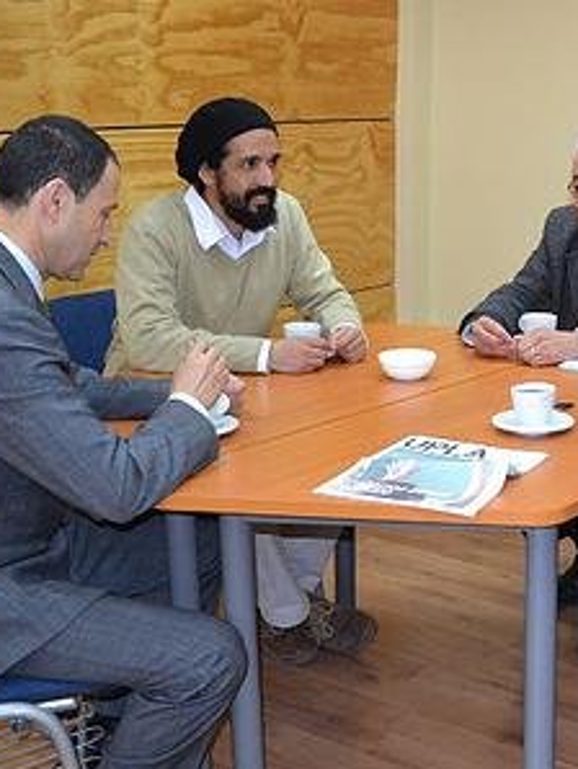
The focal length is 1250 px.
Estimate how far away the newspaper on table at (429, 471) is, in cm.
196.6
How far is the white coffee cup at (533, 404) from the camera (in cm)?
219.9
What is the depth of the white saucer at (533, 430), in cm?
221.6
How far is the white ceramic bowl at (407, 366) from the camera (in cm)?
257.4
